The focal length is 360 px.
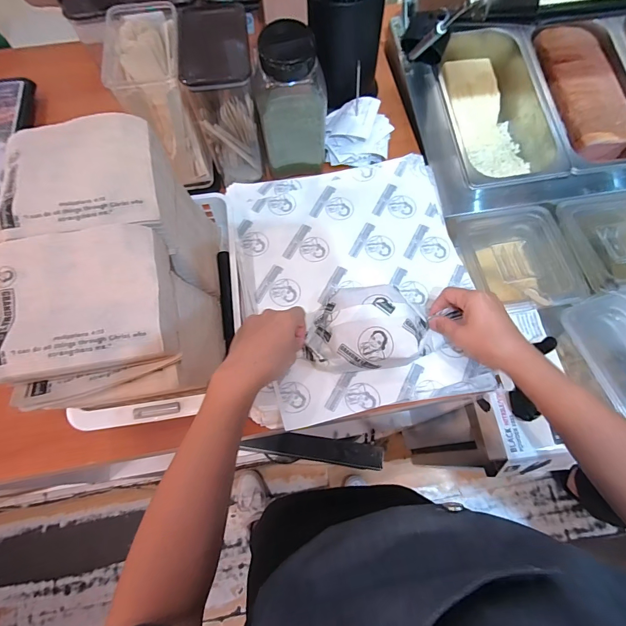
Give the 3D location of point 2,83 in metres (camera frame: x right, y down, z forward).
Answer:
(-0.529, -0.390, 0.636)

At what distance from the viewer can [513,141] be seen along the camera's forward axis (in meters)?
0.667

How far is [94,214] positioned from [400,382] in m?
0.368

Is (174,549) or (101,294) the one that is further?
(101,294)

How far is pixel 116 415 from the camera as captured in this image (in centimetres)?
38.5

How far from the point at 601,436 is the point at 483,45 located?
70.0 cm

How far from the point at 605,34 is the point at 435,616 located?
0.913 metres

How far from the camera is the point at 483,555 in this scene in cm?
25.6

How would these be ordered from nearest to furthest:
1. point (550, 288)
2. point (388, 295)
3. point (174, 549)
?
point (174, 549) < point (388, 295) < point (550, 288)

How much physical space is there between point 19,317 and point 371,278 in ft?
1.258

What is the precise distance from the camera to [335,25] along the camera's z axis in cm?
52.4

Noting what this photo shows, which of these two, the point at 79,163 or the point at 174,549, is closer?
the point at 174,549

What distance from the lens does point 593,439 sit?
13.03 inches

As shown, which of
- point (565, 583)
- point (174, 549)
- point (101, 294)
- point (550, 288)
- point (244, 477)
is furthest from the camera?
point (244, 477)

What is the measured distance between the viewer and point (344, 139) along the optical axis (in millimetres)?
565

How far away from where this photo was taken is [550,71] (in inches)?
24.89

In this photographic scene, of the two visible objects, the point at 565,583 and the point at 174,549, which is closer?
the point at 565,583

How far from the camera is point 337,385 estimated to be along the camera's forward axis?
439 millimetres

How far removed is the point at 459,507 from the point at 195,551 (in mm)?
222

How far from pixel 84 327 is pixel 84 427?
6.03 inches

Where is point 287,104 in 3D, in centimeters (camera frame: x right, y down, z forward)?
(-3.3, -26.8, 47.4)

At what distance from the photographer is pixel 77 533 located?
114.5cm

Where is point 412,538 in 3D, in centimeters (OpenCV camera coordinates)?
(8.0, 18.2, 28.4)
